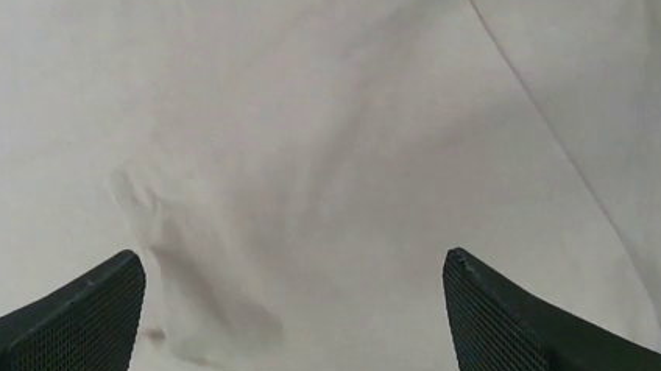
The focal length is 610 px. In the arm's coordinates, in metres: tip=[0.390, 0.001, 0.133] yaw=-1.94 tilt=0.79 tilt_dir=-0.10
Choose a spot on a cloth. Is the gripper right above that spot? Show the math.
Cloth: pixel (298, 50)
Where the gripper would land: (372, 196)
Offset right in the image ≈ -0.031 m
Offset up in the image ≈ 0.062 m
Image right, in the arm's axes = (cos(yaw), sin(yaw)) = (cos(-1.94), sin(-1.94)) = (-0.361, -0.933)
Image up, in the arm's axes = (-sin(yaw), cos(yaw)) = (0.933, -0.361)
Move = offset right × image right + offset up × image up = -0.031 × (-0.361, -0.933) + 0.062 × (0.933, -0.361) = (0.069, 0.007) m
New position = tip + move = (0.390, 0.001) + (0.069, 0.007) = (0.459, 0.008) m
Length of the move = √(0.069² + 0.007²) = 0.069 m
Lined up (within 0.02 m)? 0.069 ≥ 0.02, so no
